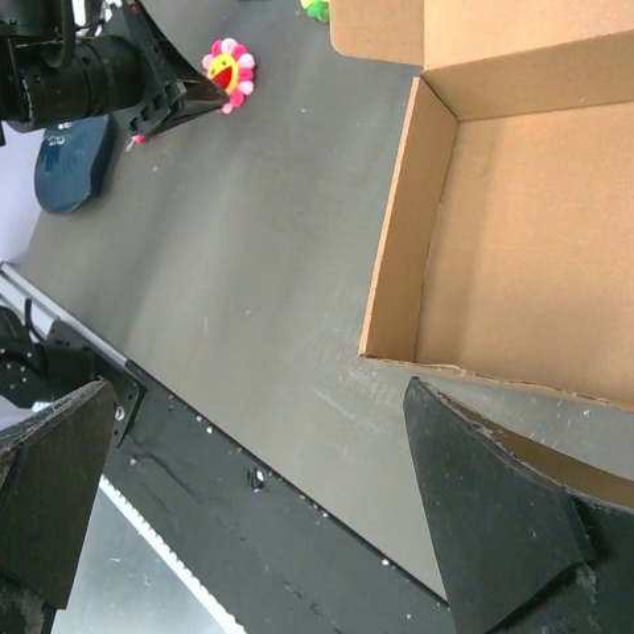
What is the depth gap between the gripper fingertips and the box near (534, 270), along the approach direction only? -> About 5.8 in
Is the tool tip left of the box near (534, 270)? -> Yes
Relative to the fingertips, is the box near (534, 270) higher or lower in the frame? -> Higher
